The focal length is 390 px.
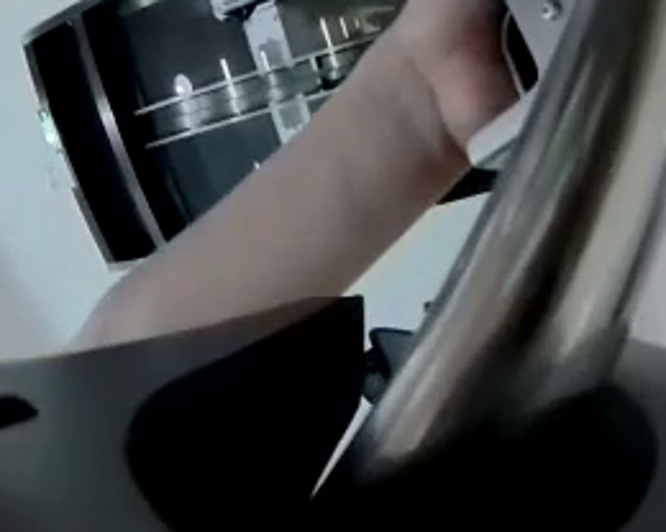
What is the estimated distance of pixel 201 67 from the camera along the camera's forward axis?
2.398 meters

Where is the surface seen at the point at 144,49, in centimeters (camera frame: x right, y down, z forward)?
(-141.3, -141.1, 237.6)

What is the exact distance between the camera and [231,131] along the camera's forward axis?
8.638ft

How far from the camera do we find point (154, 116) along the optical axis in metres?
2.648

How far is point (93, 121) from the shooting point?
8.686ft

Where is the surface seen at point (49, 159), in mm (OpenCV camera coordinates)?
(-2311, -661, 2813)

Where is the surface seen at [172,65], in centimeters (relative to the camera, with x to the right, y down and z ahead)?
(-118.3, -131.0, 241.4)

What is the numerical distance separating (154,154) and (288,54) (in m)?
1.314

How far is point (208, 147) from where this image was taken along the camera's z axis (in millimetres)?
2726

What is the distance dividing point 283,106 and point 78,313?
287.5 centimetres

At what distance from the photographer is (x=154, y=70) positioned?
2452mm

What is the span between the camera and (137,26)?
2.286m

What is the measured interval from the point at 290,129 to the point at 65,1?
1946 millimetres

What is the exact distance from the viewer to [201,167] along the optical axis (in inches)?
111.28

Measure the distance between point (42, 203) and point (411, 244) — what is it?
10.018 ft

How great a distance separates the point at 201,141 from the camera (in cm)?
270.9
